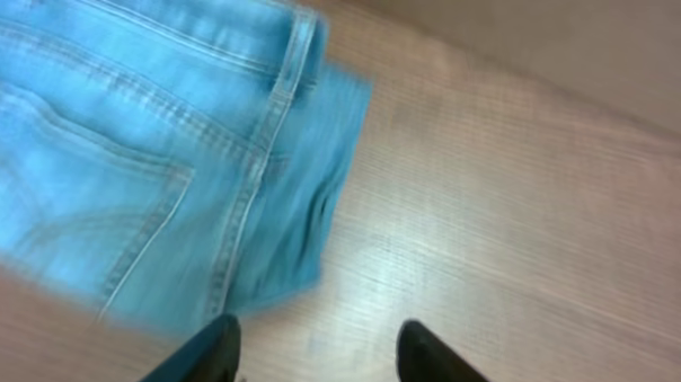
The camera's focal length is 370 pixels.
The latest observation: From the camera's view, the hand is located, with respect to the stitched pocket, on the right.
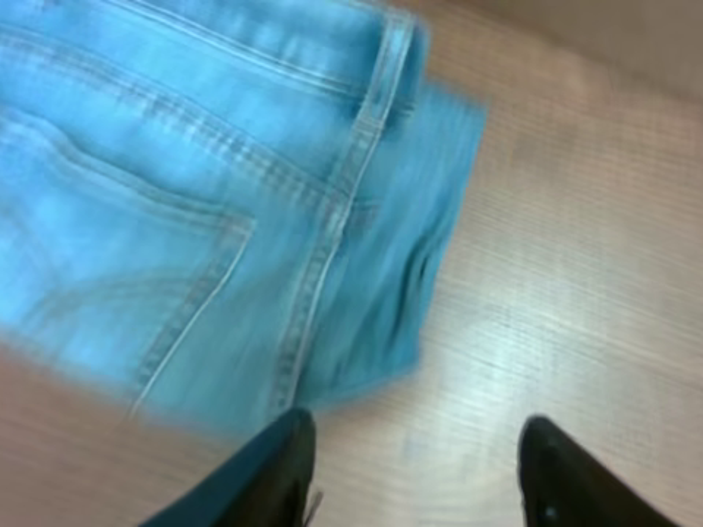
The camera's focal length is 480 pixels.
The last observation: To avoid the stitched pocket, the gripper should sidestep right.
